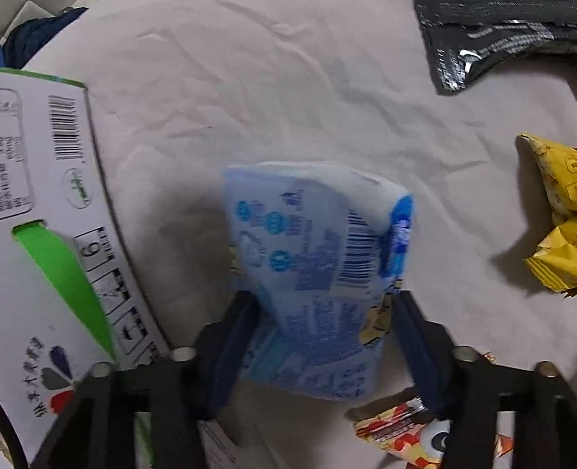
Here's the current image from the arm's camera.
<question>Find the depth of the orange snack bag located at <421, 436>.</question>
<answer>0.119 m.</answer>
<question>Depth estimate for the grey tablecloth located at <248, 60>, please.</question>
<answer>0.107 m.</answer>
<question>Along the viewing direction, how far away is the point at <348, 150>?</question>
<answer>0.112 m.</answer>
